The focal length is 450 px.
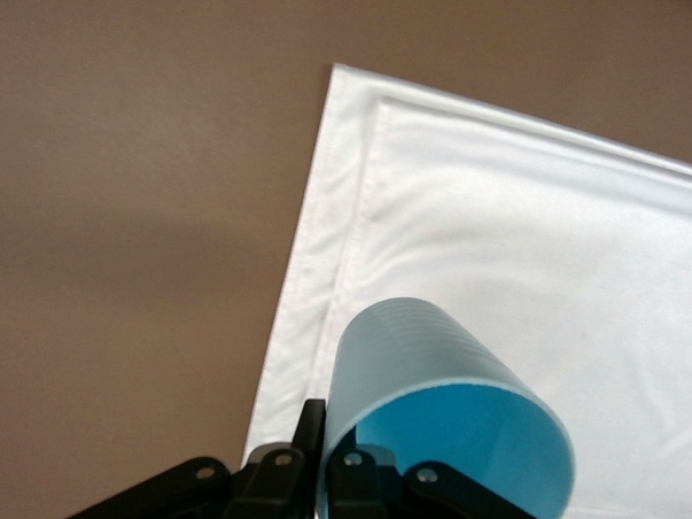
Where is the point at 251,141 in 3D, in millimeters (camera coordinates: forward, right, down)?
(363, -76, -95)

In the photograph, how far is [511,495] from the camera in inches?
6.19

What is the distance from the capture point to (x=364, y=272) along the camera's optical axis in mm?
386

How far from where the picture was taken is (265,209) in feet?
1.225

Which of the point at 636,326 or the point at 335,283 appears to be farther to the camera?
the point at 636,326

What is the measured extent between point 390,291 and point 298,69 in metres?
0.197

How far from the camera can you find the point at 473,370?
0.134 meters

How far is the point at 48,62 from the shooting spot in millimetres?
342

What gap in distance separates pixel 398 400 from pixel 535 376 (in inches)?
10.37

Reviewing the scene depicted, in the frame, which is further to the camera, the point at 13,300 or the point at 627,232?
the point at 627,232

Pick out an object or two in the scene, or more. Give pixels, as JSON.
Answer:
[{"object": "cup", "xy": [445, 392]}]

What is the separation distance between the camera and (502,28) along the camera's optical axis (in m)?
0.362

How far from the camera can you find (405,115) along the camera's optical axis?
0.364 metres

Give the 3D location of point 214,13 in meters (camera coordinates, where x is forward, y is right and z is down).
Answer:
(0.345, -0.101, -0.188)

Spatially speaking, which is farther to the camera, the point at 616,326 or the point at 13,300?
the point at 616,326

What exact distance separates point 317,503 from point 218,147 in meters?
0.301

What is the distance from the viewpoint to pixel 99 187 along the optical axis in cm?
36.0

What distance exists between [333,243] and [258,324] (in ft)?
0.315
